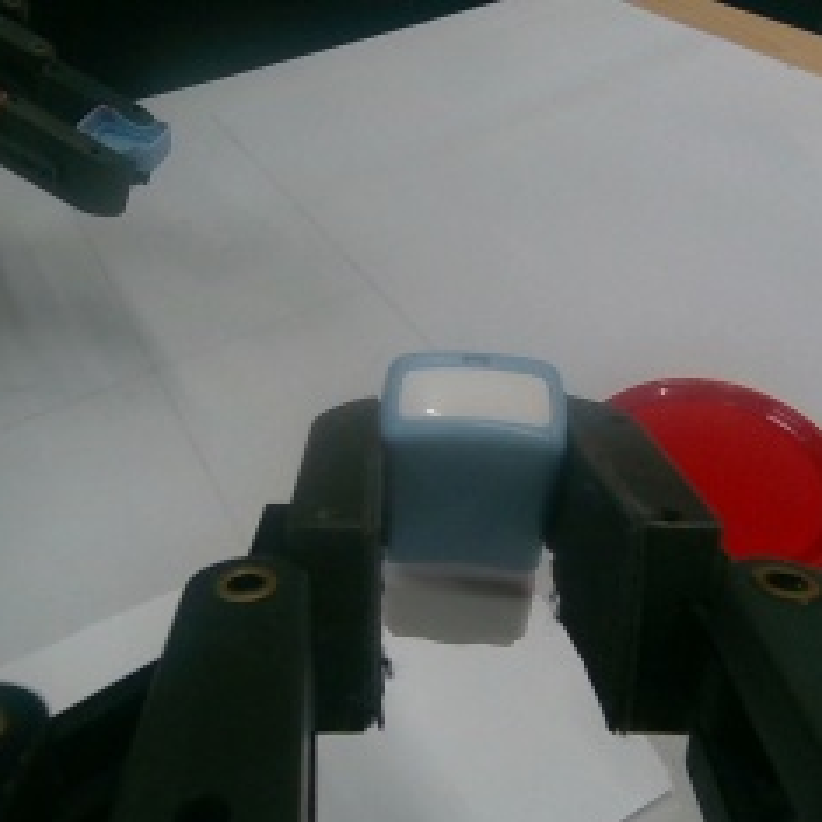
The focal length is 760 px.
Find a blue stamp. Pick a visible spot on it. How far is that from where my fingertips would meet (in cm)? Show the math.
Where the fingertips would meet: pixel (460, 463), depth ≈ 11.2 cm
Blue stamp: pixel (470, 459), depth ≈ 9.1 cm
Forward = object depth - fingertip depth = 9.1 - 11.2 = -2.1 cm
Right of the fingertips ≈ -0.1 cm
Down from the fingertips ≈ -0.2 cm
Straight-line distance = sqrt(forward^2 + right^2 + down^2) = sqrt((-2.1)^2 + (-0.1)^2 + (-0.2)^2) = 2.1 cm
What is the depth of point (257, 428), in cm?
25.8
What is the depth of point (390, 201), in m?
0.354
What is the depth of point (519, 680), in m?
0.189
